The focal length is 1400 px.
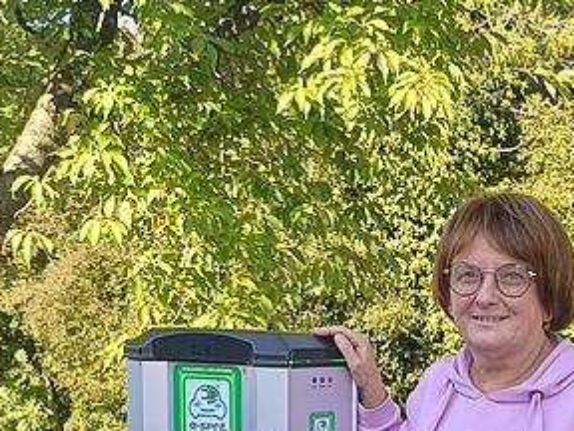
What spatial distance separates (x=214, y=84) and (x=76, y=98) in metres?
0.46

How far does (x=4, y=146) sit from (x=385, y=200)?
5.31ft

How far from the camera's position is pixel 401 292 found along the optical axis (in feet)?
35.8

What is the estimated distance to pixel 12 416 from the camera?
14094 millimetres

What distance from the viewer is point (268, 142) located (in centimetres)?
525

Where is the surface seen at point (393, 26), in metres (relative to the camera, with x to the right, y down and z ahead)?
(0.34, -0.59, 4.43)

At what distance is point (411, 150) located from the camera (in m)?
5.48

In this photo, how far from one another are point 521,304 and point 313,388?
0.44 meters

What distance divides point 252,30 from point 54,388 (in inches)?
382

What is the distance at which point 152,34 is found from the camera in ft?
15.1

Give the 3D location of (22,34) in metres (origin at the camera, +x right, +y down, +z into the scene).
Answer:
(-1.01, -0.69, 5.66)

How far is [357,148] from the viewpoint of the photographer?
17.4 feet

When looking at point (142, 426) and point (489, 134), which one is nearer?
point (142, 426)

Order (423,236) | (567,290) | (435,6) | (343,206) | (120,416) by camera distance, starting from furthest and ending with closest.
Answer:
(120,416) → (423,236) → (343,206) → (435,6) → (567,290)

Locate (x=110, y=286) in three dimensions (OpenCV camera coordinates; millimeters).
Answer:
(-1550, 635, 12760)

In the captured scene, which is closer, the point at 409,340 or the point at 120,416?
the point at 409,340

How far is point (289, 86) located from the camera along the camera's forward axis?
4.87 metres

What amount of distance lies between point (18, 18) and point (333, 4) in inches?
53.5

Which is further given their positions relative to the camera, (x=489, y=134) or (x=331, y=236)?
(x=489, y=134)

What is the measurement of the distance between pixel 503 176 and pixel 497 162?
13.5 inches

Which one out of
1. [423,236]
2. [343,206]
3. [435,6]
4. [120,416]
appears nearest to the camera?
[435,6]

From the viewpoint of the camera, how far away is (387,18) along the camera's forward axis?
4.45 metres

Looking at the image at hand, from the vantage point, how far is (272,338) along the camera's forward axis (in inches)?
101
